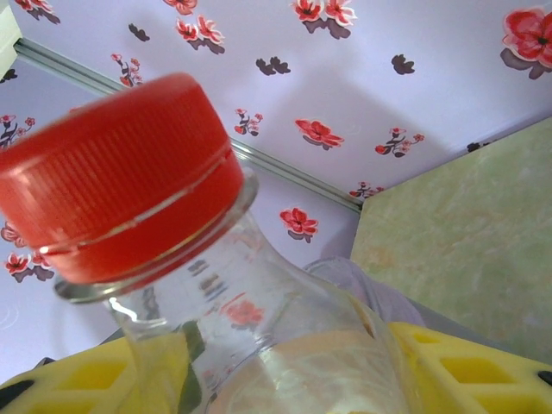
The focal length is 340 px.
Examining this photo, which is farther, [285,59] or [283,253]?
[283,253]

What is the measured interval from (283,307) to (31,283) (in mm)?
826

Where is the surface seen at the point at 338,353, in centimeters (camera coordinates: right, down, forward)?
(1.2, 2.9, 6.7)

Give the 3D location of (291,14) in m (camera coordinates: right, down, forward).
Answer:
(0.021, -0.300, 0.517)

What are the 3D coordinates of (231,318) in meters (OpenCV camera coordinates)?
(-0.009, 0.022, 0.066)

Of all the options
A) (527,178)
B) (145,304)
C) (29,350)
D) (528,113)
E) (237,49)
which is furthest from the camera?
(29,350)

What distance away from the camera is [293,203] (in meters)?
0.951

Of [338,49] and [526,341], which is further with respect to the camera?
[338,49]

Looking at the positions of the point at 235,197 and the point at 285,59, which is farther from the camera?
the point at 285,59

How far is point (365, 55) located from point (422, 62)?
0.088 m

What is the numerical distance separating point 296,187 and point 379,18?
540 millimetres

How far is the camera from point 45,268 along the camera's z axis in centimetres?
71.1

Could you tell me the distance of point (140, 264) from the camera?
0.190 ft

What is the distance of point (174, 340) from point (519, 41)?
0.563 m

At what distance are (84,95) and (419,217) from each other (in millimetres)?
832

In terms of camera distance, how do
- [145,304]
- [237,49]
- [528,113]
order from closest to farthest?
[145,304]
[528,113]
[237,49]

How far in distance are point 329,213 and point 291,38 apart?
0.535m

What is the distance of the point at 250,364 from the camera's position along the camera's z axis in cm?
6.5

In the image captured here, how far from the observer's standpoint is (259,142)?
34.73 inches

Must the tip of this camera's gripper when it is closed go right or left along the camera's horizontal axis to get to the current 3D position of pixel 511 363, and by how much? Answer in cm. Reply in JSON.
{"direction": "right", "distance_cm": 4.4}

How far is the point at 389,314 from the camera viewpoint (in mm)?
248

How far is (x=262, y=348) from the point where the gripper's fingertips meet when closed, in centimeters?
2.9

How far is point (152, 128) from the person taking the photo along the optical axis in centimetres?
5.4

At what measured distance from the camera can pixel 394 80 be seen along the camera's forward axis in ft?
1.850

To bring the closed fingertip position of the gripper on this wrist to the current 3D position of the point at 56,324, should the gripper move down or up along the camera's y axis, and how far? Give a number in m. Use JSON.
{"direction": "down", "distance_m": 0.209}

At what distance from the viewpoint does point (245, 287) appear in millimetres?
67

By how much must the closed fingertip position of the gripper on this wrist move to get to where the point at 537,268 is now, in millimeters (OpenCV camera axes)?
(333, 42, 336)
